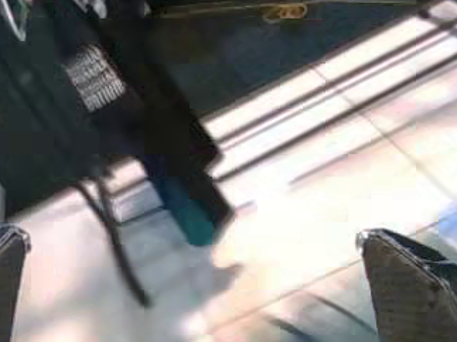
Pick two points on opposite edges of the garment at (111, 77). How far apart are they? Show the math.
Real span ≈ 13.0 cm
Endpoints: (77, 95), (151, 58)
Span in pixels = sqrt((151 - 77)^2 + (95 - 58)^2) = 83 px
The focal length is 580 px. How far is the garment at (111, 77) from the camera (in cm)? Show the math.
Depth = focal length * real span / span in pixels = 580 * 13.0 / 83 = 90.8 cm
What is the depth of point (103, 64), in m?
0.873
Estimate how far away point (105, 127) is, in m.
0.939
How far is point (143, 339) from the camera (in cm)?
111.7
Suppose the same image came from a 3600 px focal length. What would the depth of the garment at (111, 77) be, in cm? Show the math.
Depth = focal length * real span / span in pixels = 3600 * 13.0 / 83 = 563.9 cm
